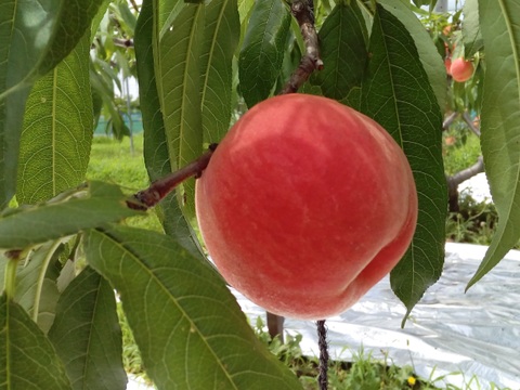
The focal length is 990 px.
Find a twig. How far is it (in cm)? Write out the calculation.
Location: (169, 182)
Edge pixels: (131, 208), (216, 147)
Size in the image = √((216 - 131)² + (208 - 147)²) = 105 px
Actual size ≈ 3.6 cm
Distance from the camera = focal length · actual size / size in the image = 990 · 3.6 / 105 = 33.9 cm
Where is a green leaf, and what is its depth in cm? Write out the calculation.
Location: (418, 142)
Edge pixels: (381, 5), (405, 317)
Size in the image = √((405 - 381)² + (317 - 5)²) = 313 px
Actual size ≈ 13.6 cm
Distance from the camera = focal length · actual size / size in the image = 990 · 13.6 / 313 = 43.0 cm
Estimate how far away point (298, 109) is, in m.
0.347
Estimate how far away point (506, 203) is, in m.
0.393
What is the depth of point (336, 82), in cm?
43.5
